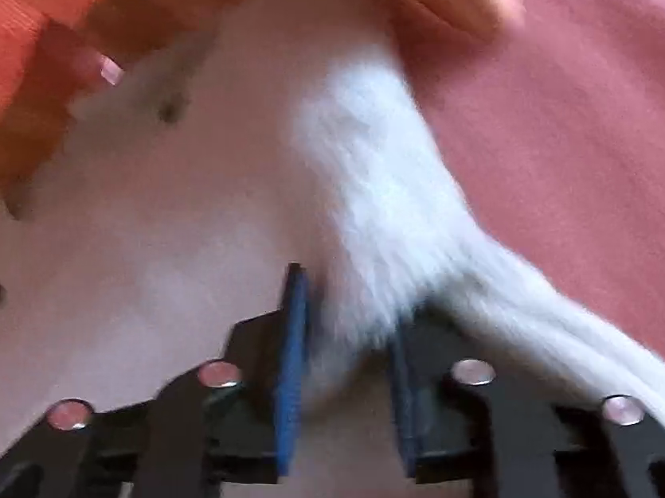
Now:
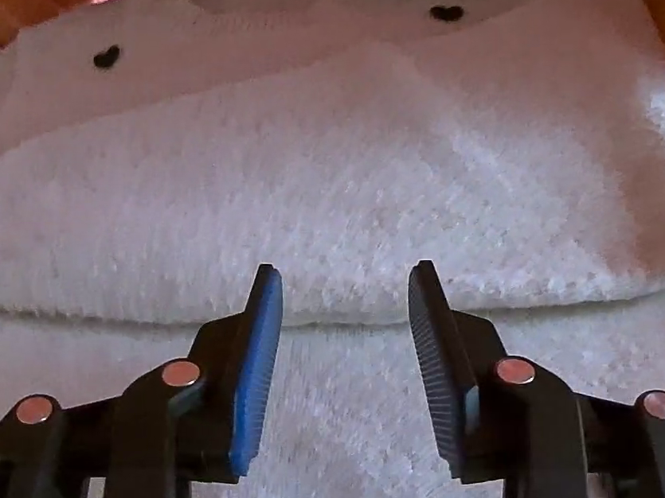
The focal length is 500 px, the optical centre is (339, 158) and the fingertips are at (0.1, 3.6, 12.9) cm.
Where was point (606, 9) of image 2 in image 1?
[277, 14]
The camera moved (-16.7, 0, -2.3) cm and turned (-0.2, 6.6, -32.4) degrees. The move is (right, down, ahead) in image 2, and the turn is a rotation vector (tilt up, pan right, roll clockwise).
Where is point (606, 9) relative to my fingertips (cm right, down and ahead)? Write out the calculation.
In image 1: (277, 14)
Lens distortion: too large to triangulate
Estimated depth: about 25.2 cm
Right of the camera: about 15.6 cm
Down from the camera: about -8.7 cm
From the fingertips = (right, down, depth) - fingertips = (15.6, -8.7, 25.2) - (0.1, 3.6, 12.9) = (15.5, -12.3, 12.3) cm
Between the fingers? no
